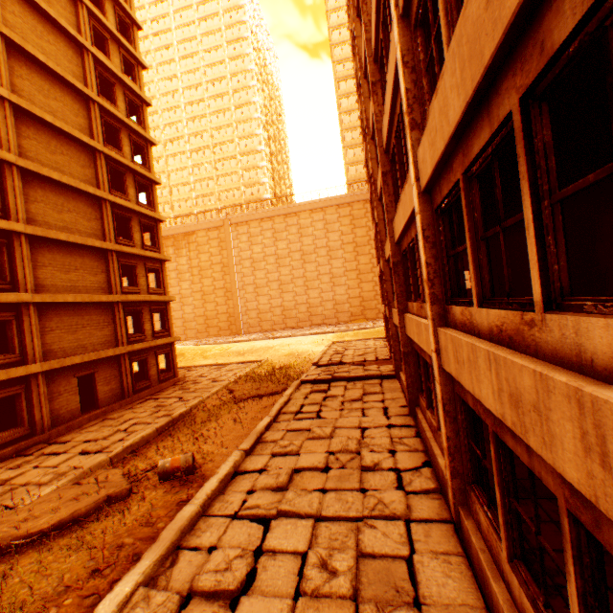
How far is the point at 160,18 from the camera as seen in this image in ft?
197

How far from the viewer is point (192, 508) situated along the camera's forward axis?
6.35 meters

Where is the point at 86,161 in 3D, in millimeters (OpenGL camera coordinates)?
(-12708, 8389, -17719)

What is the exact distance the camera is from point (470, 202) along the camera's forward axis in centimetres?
355

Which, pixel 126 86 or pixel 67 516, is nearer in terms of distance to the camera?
pixel 67 516

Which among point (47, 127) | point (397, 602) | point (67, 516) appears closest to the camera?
point (397, 602)

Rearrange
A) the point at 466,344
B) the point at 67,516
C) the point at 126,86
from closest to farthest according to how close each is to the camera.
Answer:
the point at 466,344 < the point at 67,516 < the point at 126,86

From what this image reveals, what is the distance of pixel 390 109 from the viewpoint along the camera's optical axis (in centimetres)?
777

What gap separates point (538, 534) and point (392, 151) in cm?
932

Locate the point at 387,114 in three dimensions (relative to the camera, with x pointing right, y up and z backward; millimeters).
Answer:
(2189, 5194, -8289)

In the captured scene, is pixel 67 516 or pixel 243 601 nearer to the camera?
pixel 243 601

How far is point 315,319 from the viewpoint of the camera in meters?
46.3

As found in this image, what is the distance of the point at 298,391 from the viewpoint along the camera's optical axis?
14.8 meters

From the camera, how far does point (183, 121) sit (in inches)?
2340

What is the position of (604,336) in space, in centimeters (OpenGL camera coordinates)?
(164, -17, -168)

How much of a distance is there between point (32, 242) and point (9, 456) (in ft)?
30.1

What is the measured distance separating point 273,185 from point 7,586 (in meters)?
63.2

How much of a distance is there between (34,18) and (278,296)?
117 feet

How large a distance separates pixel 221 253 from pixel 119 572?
46916 millimetres

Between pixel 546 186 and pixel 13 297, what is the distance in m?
17.6

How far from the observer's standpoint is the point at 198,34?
58.4 m

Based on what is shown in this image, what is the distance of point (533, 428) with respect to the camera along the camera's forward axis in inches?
91.5

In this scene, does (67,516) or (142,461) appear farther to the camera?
(142,461)
